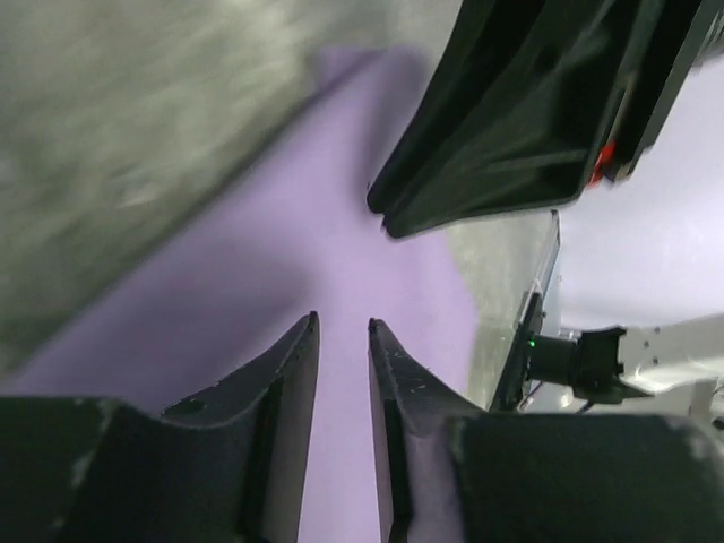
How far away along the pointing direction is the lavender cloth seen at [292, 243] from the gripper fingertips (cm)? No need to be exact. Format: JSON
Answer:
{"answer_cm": 6}
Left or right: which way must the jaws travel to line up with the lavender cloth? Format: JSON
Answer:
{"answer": "left"}
